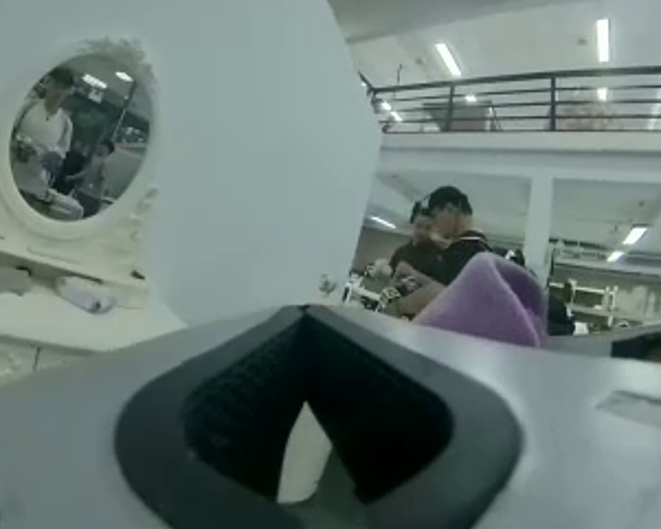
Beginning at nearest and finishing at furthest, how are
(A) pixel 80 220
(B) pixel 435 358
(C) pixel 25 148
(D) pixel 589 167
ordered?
(B) pixel 435 358
(C) pixel 25 148
(A) pixel 80 220
(D) pixel 589 167

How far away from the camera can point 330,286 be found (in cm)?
217.5

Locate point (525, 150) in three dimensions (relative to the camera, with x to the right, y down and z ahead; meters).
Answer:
(2.240, -1.144, 3.360)

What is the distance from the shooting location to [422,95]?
171.49 inches

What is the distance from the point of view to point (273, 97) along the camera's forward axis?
1.420 metres

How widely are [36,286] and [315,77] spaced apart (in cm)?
160.2

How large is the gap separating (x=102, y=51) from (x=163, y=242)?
74.3 centimetres

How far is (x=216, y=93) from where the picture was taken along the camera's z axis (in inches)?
46.40

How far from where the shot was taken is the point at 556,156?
10.425 feet

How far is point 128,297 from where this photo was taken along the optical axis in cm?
105.3

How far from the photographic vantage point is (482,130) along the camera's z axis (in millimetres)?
3677

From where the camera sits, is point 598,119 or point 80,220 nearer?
point 80,220

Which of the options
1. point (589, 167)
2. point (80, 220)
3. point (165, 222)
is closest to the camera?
point (80, 220)

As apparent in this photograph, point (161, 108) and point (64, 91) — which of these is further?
point (161, 108)

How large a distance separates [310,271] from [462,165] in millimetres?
2817

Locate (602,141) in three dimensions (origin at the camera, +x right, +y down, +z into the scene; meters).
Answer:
(2.944, -1.062, 2.894)

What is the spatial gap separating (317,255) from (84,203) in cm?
130.0

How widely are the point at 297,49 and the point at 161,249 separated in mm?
1201

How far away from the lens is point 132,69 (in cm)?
88.2

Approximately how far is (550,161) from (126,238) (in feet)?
12.836

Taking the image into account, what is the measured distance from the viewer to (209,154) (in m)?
1.247

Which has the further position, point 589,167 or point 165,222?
point 589,167

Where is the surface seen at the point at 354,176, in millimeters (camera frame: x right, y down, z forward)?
(167, -568, 2144)
